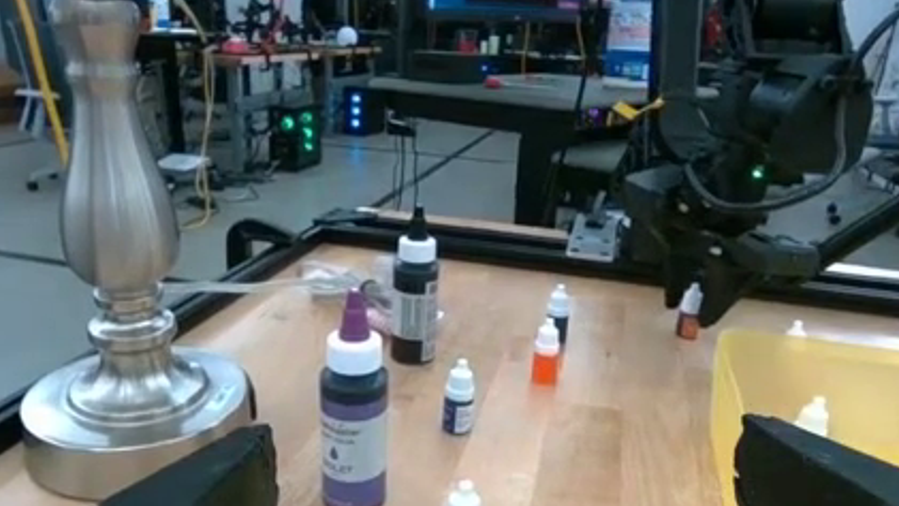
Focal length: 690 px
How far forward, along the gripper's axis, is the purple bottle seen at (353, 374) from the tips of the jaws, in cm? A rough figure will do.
approx. 20 centimeters
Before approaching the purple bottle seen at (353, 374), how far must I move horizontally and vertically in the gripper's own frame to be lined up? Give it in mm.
left 51 millimeters, then down 84 millimeters
